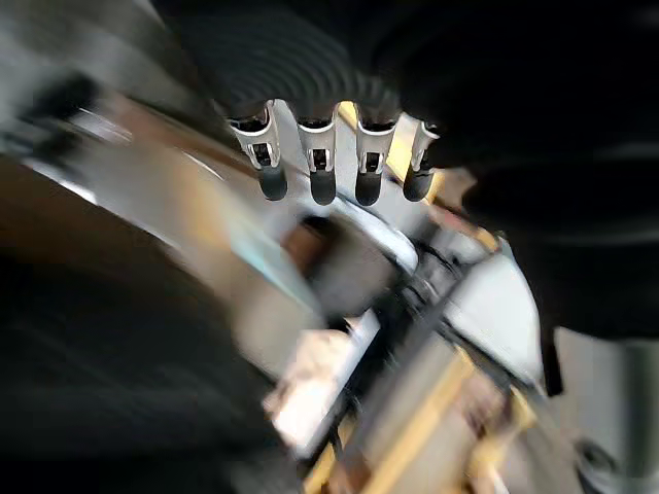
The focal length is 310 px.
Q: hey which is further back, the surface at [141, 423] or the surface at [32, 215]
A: the surface at [32, 215]
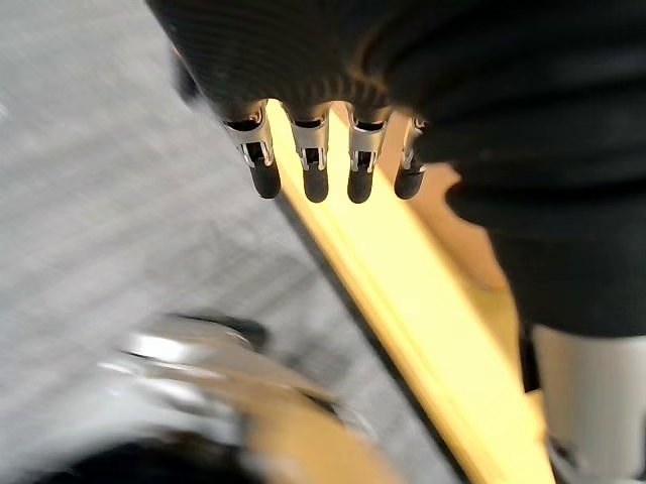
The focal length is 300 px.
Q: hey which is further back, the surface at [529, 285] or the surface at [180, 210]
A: the surface at [180, 210]
